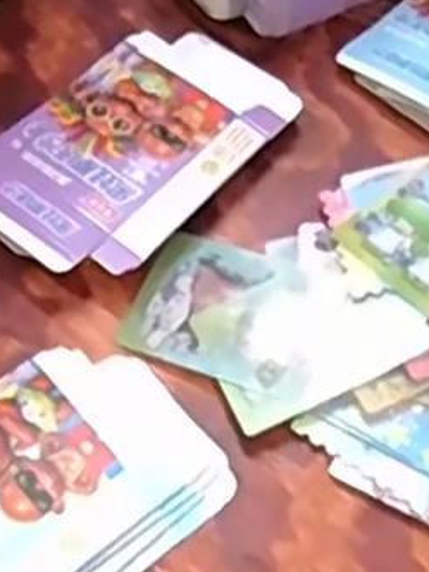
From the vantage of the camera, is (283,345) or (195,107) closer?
(283,345)

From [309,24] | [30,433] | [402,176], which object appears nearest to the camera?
[30,433]

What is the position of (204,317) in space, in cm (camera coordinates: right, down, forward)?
(-0.4, 1.4, 45.9)

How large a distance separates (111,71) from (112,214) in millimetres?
86

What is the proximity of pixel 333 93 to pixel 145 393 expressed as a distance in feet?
0.611

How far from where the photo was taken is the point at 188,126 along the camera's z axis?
1.614 feet

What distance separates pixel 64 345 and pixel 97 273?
0.038 metres

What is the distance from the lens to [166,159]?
483mm

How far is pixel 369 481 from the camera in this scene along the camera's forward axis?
420 millimetres

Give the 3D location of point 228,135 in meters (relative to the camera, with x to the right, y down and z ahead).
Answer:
(0.006, -0.071, 0.488)

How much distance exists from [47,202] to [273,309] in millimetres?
111

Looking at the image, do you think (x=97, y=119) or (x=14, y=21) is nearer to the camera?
(x=97, y=119)

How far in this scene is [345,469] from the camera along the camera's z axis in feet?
1.388

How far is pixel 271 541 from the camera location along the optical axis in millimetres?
416

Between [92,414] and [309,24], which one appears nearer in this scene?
[92,414]

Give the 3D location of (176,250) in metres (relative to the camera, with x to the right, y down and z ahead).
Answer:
(-0.017, -0.016, 0.477)

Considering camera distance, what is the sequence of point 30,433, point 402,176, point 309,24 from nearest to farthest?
point 30,433 < point 402,176 < point 309,24

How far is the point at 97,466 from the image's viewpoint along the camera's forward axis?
42.0 cm

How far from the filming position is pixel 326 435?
428 mm

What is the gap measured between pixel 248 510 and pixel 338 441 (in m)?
0.045

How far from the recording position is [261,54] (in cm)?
53.2

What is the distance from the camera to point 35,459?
42.2cm
